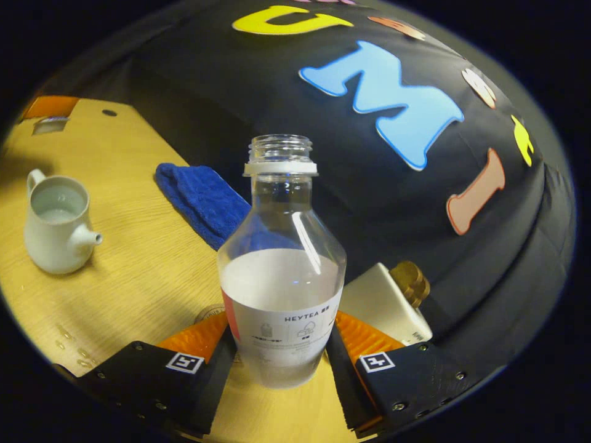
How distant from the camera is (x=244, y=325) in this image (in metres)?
0.070

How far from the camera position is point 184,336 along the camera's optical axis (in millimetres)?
75

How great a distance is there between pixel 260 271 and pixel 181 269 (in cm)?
19.2

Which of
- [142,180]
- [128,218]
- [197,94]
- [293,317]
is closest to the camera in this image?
[293,317]

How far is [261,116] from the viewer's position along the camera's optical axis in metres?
0.352

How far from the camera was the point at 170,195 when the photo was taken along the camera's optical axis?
0.274 m

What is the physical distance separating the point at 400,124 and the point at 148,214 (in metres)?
0.514

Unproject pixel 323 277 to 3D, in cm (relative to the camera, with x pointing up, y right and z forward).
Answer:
(-2.4, 1.1, 7.1)

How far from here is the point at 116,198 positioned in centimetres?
18.5

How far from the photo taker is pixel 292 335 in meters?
0.068

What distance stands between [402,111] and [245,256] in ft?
1.549

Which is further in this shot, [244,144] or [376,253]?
[376,253]

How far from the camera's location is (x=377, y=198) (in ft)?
1.271

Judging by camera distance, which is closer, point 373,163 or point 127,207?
point 127,207

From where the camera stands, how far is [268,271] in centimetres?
6.8

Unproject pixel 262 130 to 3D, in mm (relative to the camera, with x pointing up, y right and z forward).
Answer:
(216, -65, 362)

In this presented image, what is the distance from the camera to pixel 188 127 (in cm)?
37.6

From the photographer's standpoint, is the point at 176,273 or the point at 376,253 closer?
the point at 176,273

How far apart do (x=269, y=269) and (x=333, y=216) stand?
0.351 meters

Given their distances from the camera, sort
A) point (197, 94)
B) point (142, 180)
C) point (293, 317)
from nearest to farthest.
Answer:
point (293, 317) → point (142, 180) → point (197, 94)

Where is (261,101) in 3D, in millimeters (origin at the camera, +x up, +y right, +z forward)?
(293, -67, 340)

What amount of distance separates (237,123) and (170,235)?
0.302 meters

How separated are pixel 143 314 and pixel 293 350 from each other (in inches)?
6.00
